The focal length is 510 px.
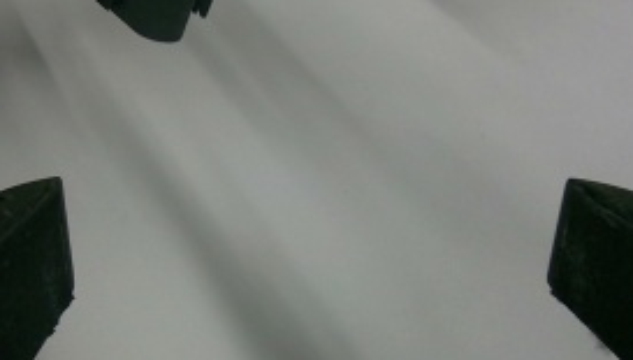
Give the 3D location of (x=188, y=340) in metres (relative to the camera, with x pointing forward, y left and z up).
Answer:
(0.184, 0.047, -0.059)

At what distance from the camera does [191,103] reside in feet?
0.751

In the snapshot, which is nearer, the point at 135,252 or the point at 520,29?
the point at 135,252

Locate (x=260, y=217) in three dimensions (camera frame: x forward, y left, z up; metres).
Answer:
(0.203, 0.023, -0.015)

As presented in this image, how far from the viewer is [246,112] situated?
0.225 meters

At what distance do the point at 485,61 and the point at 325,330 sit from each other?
13.9 centimetres

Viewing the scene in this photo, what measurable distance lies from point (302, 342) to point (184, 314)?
0.045m

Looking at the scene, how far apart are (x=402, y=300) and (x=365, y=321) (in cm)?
1.6

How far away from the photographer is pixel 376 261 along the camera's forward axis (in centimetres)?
19.5

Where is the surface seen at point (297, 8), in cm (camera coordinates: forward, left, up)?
(25.1, 1.0, 8.6)

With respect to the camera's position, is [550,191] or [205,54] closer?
[550,191]

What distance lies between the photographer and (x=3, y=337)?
6.6cm

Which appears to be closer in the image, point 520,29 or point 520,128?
point 520,128

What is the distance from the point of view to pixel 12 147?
0.726 ft

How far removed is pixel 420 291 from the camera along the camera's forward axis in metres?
0.190

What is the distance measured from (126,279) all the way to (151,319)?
0.064ft

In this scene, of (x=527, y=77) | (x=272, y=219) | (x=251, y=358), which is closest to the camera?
(x=251, y=358)

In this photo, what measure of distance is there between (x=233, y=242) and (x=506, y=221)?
0.106 metres

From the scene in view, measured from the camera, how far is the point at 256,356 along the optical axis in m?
0.181

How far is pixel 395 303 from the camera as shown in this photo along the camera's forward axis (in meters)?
0.188

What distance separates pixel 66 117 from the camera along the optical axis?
0.747ft

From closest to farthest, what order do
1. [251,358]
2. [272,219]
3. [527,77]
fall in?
[251,358] < [272,219] < [527,77]

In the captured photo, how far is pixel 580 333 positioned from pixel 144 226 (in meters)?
0.165
